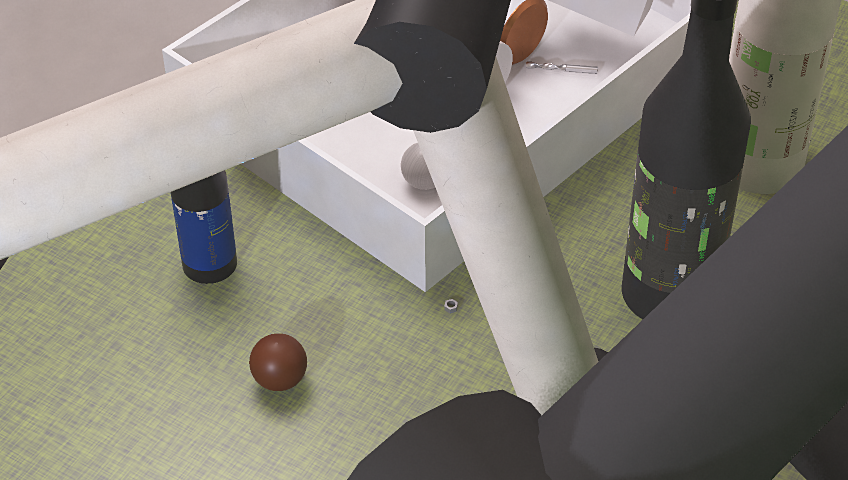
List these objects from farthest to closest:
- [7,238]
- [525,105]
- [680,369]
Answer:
[525,105], [7,238], [680,369]

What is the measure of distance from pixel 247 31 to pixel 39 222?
0.727 m

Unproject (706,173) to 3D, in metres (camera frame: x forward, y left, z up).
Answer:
(1.190, -0.197, 0.046)

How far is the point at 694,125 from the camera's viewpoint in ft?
3.831

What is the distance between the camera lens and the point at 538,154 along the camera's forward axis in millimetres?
1362

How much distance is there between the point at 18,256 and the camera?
136.5 cm

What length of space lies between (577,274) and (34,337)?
0.425 m

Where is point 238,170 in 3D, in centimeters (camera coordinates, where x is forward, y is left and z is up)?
(143.1, 15.6, 5.8)

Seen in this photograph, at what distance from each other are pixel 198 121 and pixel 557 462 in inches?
9.85

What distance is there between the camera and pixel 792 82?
1.321m

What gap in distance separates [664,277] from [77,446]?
449 mm

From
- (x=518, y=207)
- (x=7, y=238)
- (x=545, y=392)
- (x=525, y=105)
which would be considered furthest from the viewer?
(x=525, y=105)

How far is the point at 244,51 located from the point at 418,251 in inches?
20.49

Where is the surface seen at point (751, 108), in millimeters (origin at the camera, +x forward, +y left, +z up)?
(1349, -259, 104)

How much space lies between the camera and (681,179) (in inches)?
47.09

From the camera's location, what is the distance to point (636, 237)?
1269mm

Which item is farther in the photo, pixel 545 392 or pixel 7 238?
pixel 545 392

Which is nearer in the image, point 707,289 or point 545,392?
point 707,289

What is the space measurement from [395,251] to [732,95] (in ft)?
1.006

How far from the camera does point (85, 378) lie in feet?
4.195

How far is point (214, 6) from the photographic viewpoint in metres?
2.926

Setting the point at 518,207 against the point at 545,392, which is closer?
the point at 518,207

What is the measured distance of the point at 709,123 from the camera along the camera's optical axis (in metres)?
1.167
